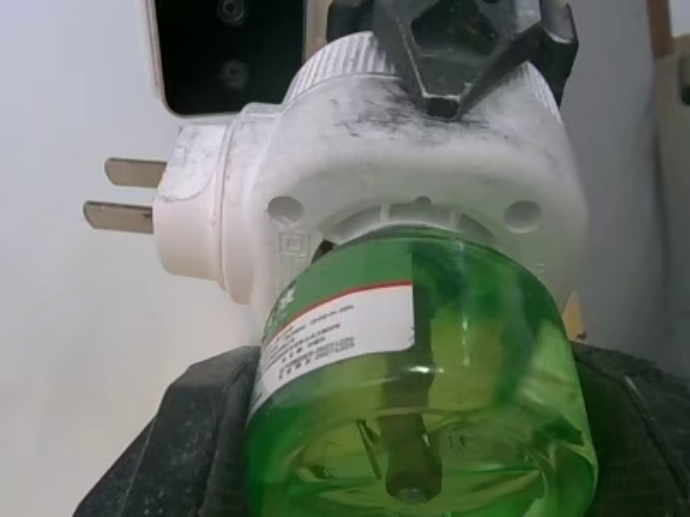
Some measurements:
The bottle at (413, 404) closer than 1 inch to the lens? No
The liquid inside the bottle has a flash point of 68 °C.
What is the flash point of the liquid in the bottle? 68 °C
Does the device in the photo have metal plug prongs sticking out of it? Yes, two flat metal prongs stick out of its left side.
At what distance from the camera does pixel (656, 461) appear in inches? 2.6 inches
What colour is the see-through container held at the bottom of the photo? Green
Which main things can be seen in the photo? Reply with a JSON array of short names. ["white plug-in device", "bottle of liquid", "label", "metal prongs", "black gripper parts"]
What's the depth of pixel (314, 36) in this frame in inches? 7.7 inches
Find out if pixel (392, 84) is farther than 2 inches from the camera Yes
